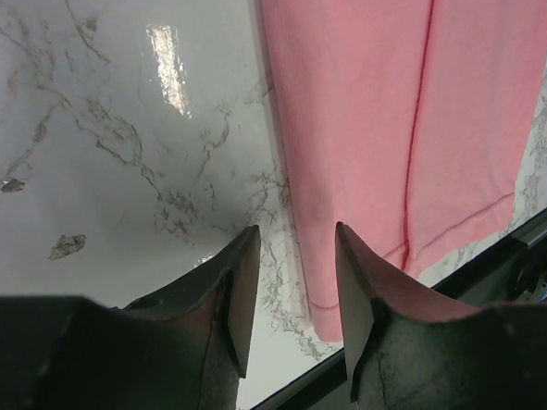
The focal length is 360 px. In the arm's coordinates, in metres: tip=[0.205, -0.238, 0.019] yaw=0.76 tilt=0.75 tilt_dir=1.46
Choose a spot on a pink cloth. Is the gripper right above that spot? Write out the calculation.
Pink cloth: pixel (408, 67)
Where the gripper would land: (279, 222)
Gap right in the picture: about 0.066 m
Gap up in the picture: about 0.061 m
Picture right, in the arm's axes = (cos(yaw), sin(yaw)) = (cos(0.76), sin(0.76)) = (0.725, 0.689)
Picture up, in the arm's axes = (-sin(yaw), cos(yaw)) = (-0.689, 0.725)
Move = gap right * picture right + gap up * picture up = 0.066 * (0.725, 0.689) + 0.061 * (-0.689, 0.725) = (0.006, 0.090) m
Target = tip + move = (0.205, -0.238) + (0.006, 0.090) = (0.211, -0.148) m
Distance to move = sqrt(0.006^2 + 0.090^2) = 0.090 m
Lined up (within 0.02 m)? 0.090 >= 0.02, so no
